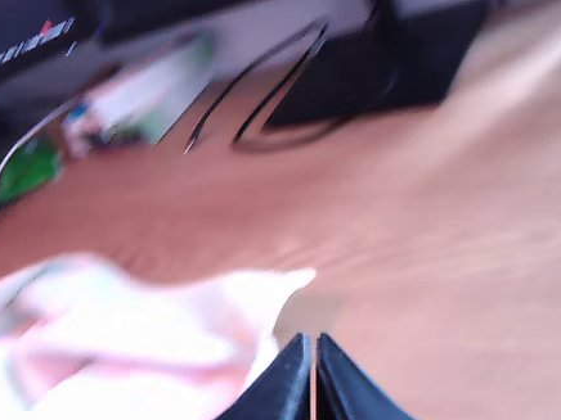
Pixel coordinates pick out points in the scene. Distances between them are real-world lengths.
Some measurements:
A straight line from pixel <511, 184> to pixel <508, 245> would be 2.1 inches long.
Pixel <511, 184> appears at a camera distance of 13.1 inches.
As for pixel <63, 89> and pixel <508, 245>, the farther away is pixel <63, 89>.
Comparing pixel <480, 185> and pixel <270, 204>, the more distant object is pixel <270, 204>.
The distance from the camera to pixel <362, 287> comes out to 12.7 inches.
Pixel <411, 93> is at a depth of 18.2 inches.
